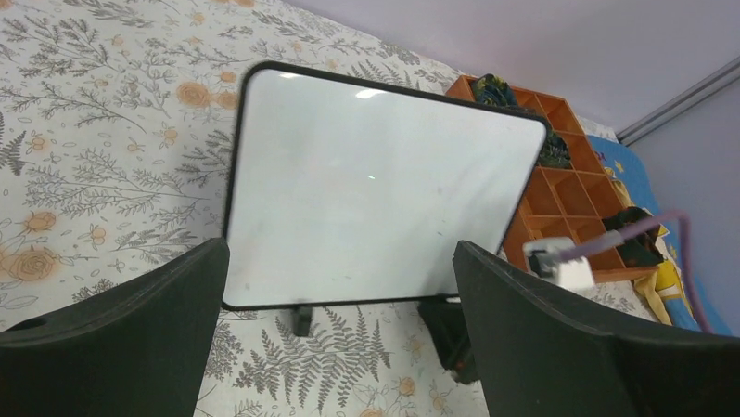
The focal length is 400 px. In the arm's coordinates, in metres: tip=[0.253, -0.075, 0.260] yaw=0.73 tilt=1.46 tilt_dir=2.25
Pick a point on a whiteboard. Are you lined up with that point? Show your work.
Whiteboard: pixel (380, 175)
Going straight down, the gripper lands at: (234, 366)
Offset right in the image: about 0.071 m
Offset up in the image: about 0.122 m
Image right, in the arm's axes = (cos(yaw), sin(yaw)) = (cos(0.73), sin(0.73)) = (0.745, 0.667)
Image up, in the arm's axes = (-sin(yaw), cos(yaw)) = (-0.667, 0.745)
Move = offset right * image right + offset up * image up = 0.071 * (0.745, 0.667) + 0.122 * (-0.667, 0.745) = (-0.028, 0.138) m
New position = tip + move = (0.253, -0.075) + (-0.028, 0.138) = (0.225, 0.063) m
Distance to move = sqrt((-0.028)^2 + 0.138^2) = 0.141 m
Lined up (within 0.02 m)? 0.141 >= 0.02, so no
